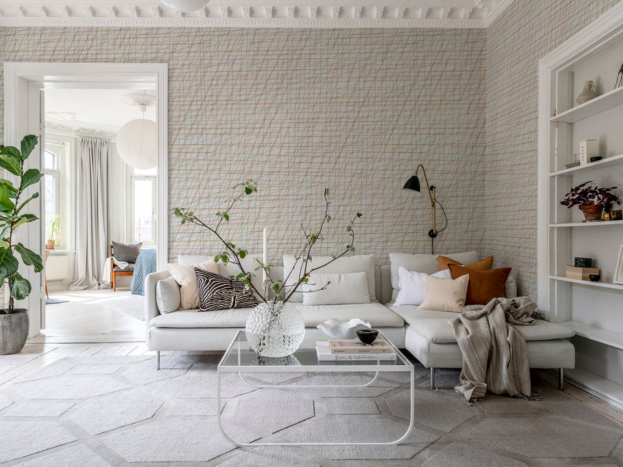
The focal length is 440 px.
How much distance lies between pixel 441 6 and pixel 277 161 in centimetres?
198

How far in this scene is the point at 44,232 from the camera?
4141 mm

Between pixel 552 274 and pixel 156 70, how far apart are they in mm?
3660

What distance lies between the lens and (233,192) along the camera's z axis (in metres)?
3.92

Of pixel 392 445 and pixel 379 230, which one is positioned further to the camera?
pixel 379 230

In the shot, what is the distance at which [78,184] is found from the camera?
7.22m

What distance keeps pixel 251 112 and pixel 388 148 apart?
1.29m

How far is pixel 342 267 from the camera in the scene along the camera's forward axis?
3.68 meters

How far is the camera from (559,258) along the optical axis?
3144 mm

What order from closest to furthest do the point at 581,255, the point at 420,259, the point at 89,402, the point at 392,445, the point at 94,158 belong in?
the point at 392,445 < the point at 89,402 < the point at 581,255 < the point at 420,259 < the point at 94,158

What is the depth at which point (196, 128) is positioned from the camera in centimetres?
392

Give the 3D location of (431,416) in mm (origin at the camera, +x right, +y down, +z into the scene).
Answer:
(636, 970, 2316)

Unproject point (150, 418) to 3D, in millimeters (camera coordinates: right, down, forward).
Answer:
(-842, 966, 2261)

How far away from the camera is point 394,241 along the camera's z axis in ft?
13.2

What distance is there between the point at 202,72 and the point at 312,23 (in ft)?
3.58

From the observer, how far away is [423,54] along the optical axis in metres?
4.03

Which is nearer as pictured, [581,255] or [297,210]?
[581,255]

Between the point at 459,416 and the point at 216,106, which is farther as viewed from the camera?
the point at 216,106

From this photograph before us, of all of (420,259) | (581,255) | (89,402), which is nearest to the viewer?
(89,402)

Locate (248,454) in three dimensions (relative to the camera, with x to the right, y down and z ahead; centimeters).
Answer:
(-28, 97, 190)

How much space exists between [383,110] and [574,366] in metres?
2.53

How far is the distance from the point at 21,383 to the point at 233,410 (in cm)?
152

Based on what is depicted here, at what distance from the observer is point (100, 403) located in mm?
2447
